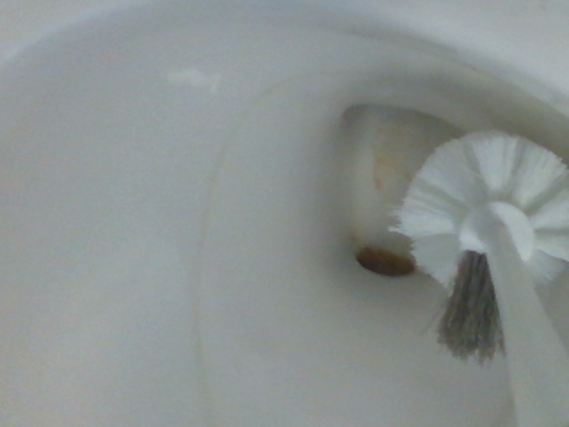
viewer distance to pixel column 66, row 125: 41.5 centimeters
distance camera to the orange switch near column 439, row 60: Not in view
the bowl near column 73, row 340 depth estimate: 46.8 centimeters
